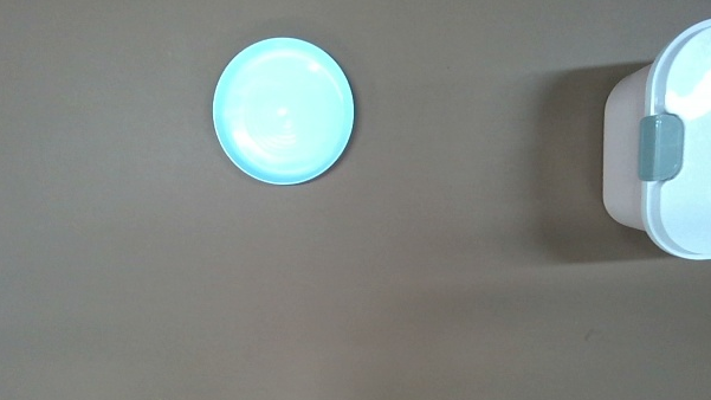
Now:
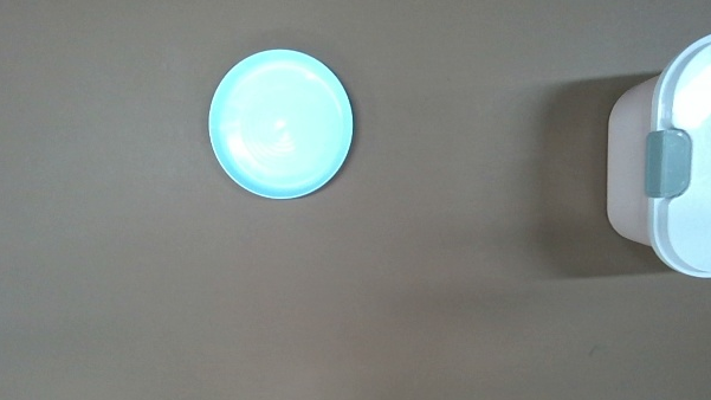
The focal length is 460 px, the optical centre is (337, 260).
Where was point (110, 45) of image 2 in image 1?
[116, 33]
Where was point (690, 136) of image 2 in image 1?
[682, 120]
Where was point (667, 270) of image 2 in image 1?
[662, 254]
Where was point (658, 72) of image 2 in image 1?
[652, 60]
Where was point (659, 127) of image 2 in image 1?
[652, 112]
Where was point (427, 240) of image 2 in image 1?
[426, 226]
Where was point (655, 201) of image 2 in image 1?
[649, 185]
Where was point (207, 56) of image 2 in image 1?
[211, 44]
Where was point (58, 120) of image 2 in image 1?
[65, 107]
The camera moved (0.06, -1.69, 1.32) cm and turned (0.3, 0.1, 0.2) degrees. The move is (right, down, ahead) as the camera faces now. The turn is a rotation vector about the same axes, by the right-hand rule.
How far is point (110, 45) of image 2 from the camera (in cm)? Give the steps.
In image 1: (116, 33)
Lens distortion: small
With the camera's turn undone = (116, 33) rotated by (-0.3, -0.1, -0.2) degrees = (115, 37)
Parallax in y = 37 - 45 = -8 px, too small to triangulate
Depth by eye ≈ 59.3 cm
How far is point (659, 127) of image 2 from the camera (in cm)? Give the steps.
In image 1: (652, 112)
Lens distortion: small
With the camera's turn undone = (652, 112) rotated by (-0.3, -0.1, -0.2) degrees = (650, 114)
Parallax in y = 114 - 127 = -13 px
Pixels from centre = 114 - 260 = -146 px
Depth = (focal length · move down - pixels from centre · move ahead) / parallax = (460 · (-1.69) - (-146) · 1.32) / (-13) = (-777.4 - (-192.72)) / (-13) = -584.68 / (-13) = 45.0 cm
